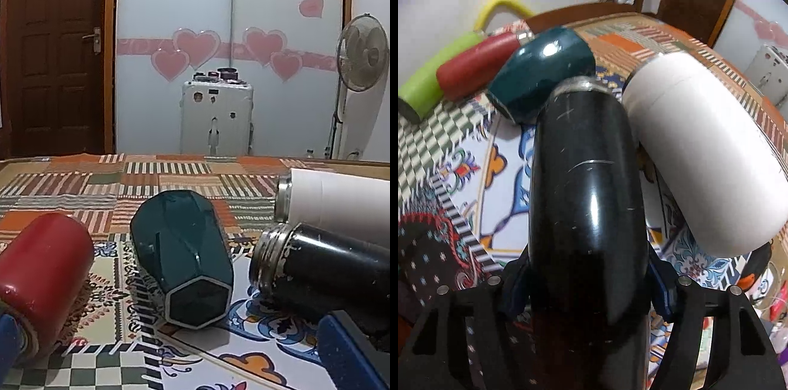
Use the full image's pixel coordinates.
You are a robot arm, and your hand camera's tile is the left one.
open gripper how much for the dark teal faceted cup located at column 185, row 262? 2.2 in
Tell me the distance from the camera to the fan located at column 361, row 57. 60.0 in
